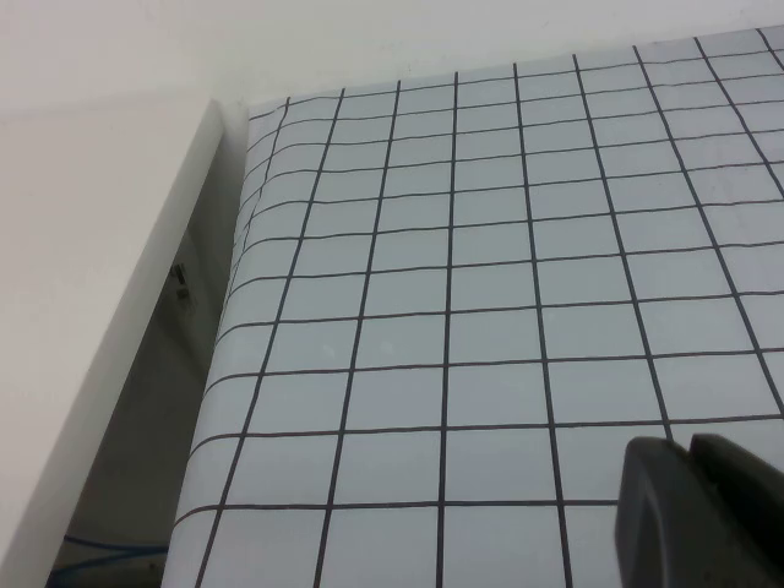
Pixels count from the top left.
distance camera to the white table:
53.7 centimeters.
